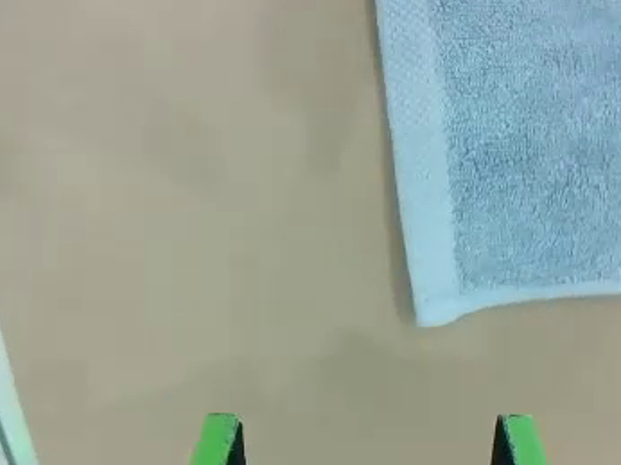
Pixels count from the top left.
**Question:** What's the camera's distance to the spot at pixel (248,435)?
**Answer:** ~0.239 m

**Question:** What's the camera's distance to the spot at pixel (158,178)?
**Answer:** ~0.216 m

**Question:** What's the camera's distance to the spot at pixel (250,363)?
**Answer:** ~0.232 m

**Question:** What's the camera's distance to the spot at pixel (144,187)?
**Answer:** ~0.217 m

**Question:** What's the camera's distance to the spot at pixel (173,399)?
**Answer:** ~0.236 m

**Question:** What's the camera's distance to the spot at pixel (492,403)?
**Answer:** ~0.237 m

